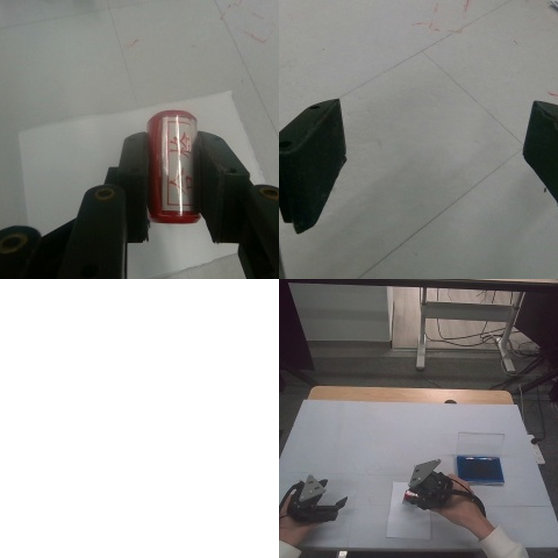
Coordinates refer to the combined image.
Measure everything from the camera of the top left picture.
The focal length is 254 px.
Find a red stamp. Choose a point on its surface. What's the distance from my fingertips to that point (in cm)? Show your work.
Where the fingertips would meet: at (169, 154), depth ≈ 11.2 cm
Red stamp: at (172, 169), depth ≈ 9.1 cm
Forward = object depth - fingertip depth = 9.1 - 11.2 = -2.1 cm
Right of the fingertips ≈ -0.1 cm
Down from the fingertips ≈ 0.4 cm
Distance = √(forward² + right² + down²) = √((-2.1)² + (-0.1)² + 0.4²) = 2.1 cm
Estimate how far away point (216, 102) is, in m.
0.185
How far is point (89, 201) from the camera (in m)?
0.067
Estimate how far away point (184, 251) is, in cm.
15.1
